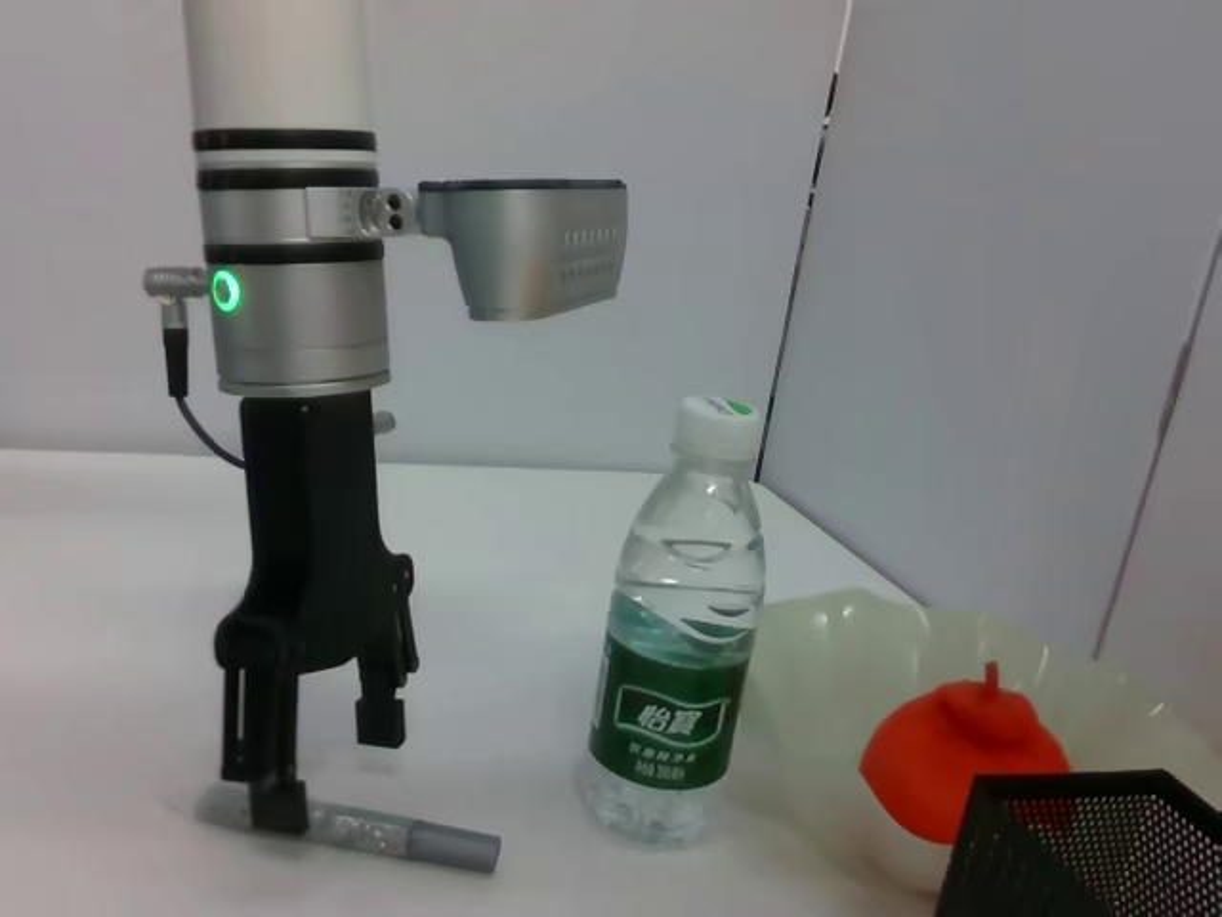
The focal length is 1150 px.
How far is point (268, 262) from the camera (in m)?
0.349
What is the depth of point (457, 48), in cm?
80.1
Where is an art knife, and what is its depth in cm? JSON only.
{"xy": [354, 826], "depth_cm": 43.0}
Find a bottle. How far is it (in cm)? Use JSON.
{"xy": [671, 631], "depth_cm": 43.8}
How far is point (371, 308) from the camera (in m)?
0.370
